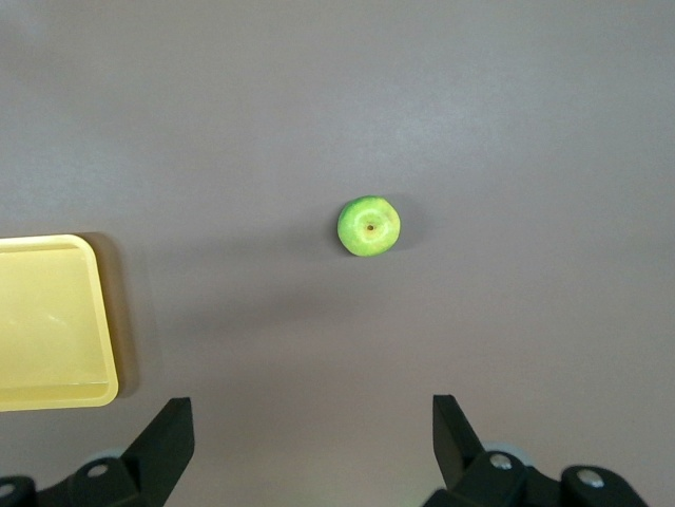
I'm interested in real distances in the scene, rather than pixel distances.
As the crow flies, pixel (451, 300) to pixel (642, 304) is 27.3 cm.
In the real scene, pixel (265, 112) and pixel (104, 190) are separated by 25.9 cm, point to point.
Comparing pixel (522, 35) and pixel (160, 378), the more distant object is pixel (160, 378).
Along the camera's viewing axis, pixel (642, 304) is 58.0 cm out.
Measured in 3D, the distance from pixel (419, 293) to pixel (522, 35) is 36.4 cm.
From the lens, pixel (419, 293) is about 59.2 cm away.
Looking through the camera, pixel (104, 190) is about 58.2 cm away.
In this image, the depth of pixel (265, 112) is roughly 55.2 cm.
